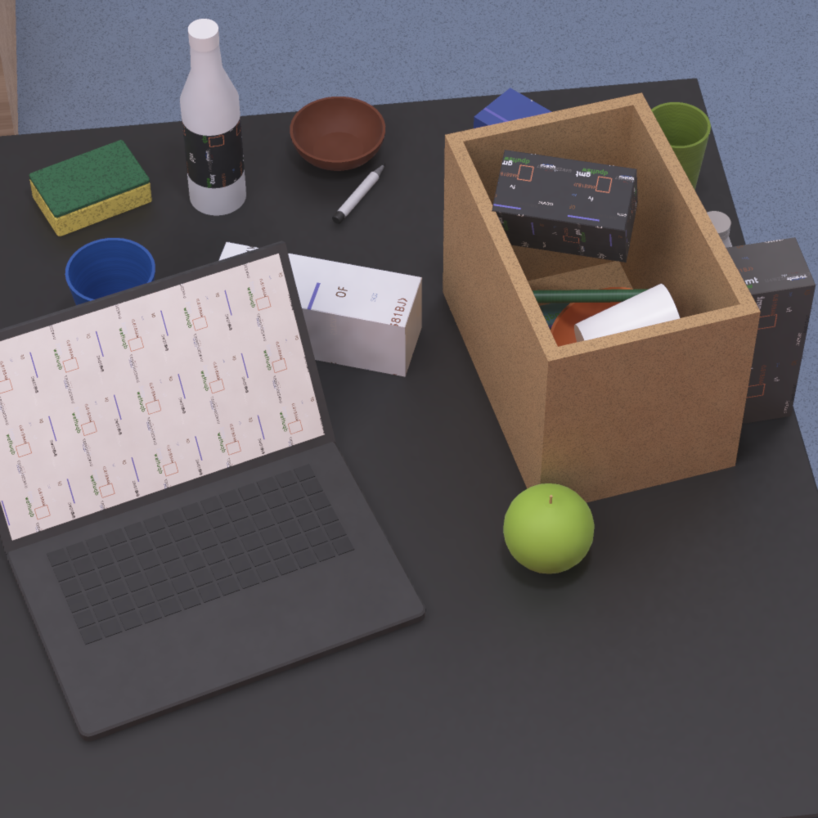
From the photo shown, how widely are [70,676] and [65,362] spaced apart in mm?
288

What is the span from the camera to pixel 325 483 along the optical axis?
7.419 feet

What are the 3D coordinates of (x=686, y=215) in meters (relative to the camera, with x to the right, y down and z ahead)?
(0.259, -0.180, 2.215)

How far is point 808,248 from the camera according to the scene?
11.499ft

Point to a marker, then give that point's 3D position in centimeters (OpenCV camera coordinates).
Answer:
(586, 295), at (16.8, -10.7, 225.7)

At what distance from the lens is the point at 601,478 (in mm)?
2238

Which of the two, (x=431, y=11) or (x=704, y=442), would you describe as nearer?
(x=704, y=442)

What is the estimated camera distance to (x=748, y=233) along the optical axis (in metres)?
3.524

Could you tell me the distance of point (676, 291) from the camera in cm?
229.6

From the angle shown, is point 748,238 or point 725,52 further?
point 725,52

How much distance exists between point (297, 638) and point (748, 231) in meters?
1.578

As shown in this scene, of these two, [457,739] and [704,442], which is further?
[704,442]

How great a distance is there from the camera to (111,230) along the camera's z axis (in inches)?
98.20

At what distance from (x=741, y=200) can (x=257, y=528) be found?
5.077ft

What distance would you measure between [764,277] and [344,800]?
61.2 centimetres

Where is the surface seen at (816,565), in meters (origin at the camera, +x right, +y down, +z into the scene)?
(0.379, 0.146, 2.213)

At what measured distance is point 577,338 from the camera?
2213 millimetres

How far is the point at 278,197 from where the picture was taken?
2525mm

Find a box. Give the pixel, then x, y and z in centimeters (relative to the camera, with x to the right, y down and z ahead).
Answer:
(567,205), at (14.6, -18.7, 219.5)
